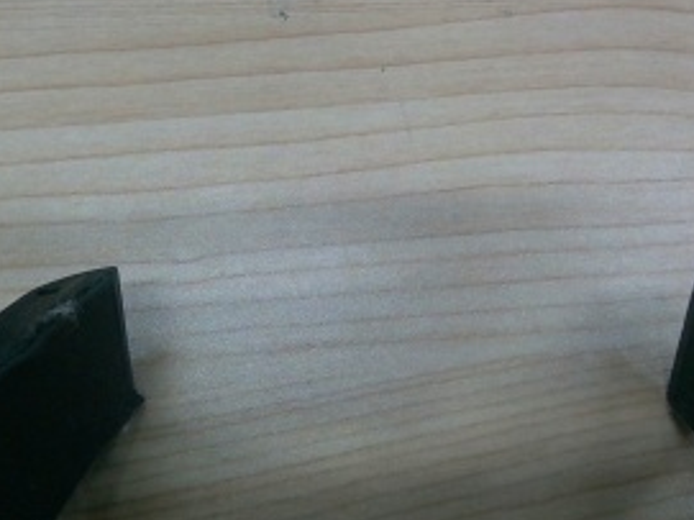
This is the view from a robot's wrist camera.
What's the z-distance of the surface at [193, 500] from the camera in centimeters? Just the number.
9.0
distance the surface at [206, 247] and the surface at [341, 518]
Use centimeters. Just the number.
5.7
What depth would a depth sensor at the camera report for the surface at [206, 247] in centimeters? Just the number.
11.1
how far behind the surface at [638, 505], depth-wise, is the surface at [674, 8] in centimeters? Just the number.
4.9
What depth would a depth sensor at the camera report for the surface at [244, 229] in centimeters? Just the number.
11.2
